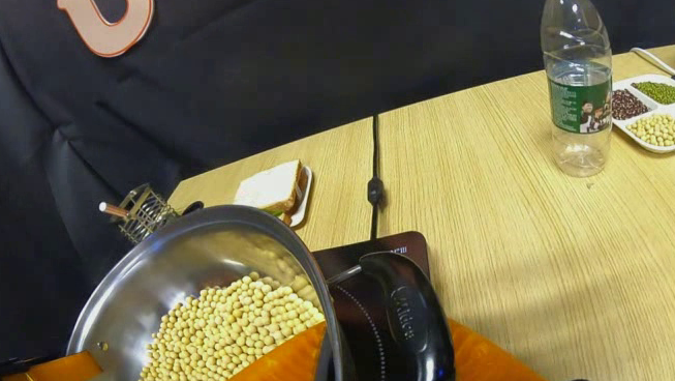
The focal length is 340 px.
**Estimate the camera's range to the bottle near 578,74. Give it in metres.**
0.19 metres

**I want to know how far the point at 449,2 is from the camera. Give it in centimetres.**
42 centimetres

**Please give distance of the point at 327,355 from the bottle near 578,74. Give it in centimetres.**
26 centimetres

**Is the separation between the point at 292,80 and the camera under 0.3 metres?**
no

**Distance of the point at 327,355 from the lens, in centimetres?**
11 centimetres

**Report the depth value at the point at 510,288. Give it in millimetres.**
214 millimetres

